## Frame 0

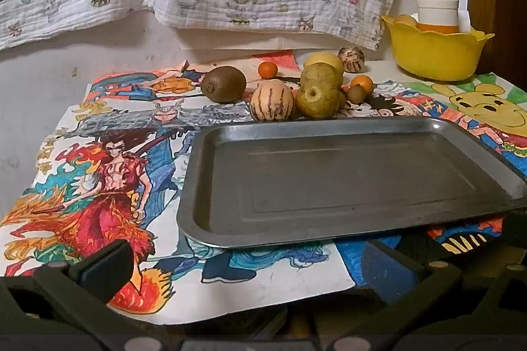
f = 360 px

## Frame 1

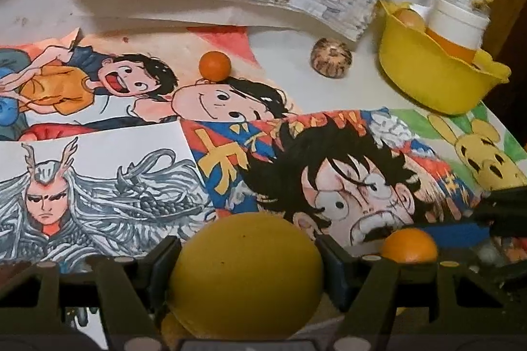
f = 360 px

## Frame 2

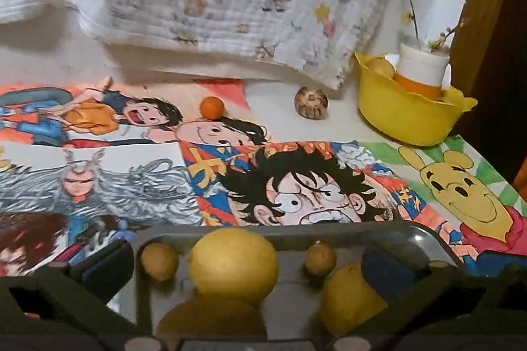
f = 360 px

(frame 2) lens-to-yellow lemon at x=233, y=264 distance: 0.217 m.
